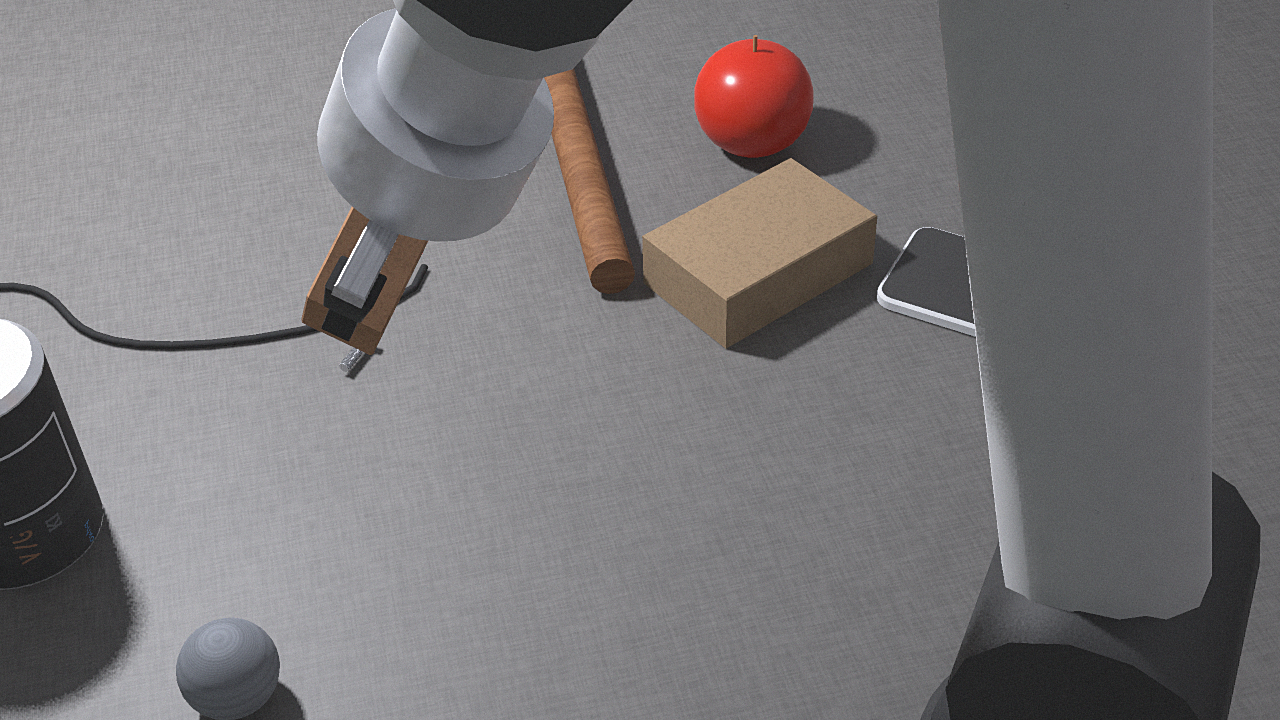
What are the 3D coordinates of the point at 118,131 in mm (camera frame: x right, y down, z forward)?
(-328, -144, 1005)

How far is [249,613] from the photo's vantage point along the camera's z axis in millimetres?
727

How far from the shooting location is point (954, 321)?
847mm

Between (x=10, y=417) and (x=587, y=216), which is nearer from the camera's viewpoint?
(x=10, y=417)

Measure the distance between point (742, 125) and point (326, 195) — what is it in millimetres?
250

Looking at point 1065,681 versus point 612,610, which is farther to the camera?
point 612,610

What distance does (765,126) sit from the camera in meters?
0.928

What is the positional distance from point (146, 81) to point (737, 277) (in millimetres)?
451

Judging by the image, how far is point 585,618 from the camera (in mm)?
720

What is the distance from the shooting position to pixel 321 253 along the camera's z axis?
913 mm

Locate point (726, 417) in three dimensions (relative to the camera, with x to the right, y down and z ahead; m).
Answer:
(0.044, 0.029, 0.810)

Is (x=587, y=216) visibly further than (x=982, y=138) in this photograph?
Yes

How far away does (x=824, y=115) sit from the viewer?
39.32 inches

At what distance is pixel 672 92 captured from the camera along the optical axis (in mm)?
1021

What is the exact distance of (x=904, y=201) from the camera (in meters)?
0.934

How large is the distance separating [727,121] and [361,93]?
450mm

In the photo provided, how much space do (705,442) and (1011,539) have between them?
293mm
